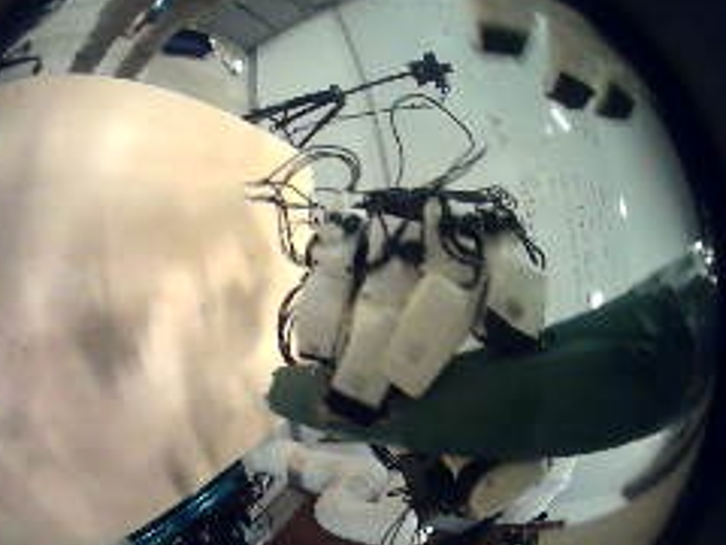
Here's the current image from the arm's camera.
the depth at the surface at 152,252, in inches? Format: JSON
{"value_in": 9.1}
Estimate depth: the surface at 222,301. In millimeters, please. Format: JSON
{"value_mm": 339}
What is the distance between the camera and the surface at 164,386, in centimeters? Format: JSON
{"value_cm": 20.8}
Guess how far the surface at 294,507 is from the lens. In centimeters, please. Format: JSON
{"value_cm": 95.0}
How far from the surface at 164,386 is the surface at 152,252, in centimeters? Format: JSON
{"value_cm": 19.5}
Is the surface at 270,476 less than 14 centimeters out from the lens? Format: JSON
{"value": false}
